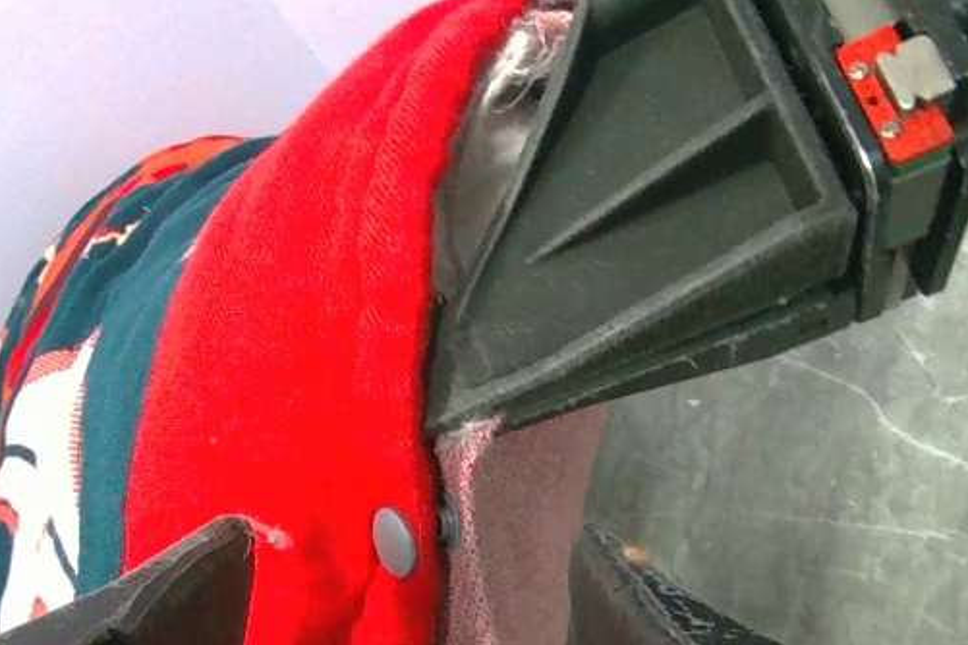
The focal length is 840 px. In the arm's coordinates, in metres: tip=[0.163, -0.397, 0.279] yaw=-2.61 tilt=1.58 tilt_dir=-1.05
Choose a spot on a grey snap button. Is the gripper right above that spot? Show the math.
Grey snap button: pixel (391, 532)
Where the gripper would land: (457, 577)
Offset right in the image ≈ -0.009 m
Offset up in the image ≈ 0.008 m
Image right, in the arm's axes = (cos(yaw), sin(yaw)) = (cos(-2.61), sin(-2.61)) = (-0.862, -0.507)
Image up, in the arm's axes = (-sin(yaw), cos(yaw)) = (0.507, -0.862)
Move = offset right × image right + offset up × image up = -0.009 × (-0.862, -0.507) + 0.008 × (0.507, -0.862) = (0.012, -0.002) m
New position = tip + move = (0.163, -0.397) + (0.012, -0.002) = (0.175, -0.399) m
Length of the move = √(0.012² + (-0.002)²) = 0.012 m
Lined up (within 0.02 m)? 0.012 < 0.02, so yes
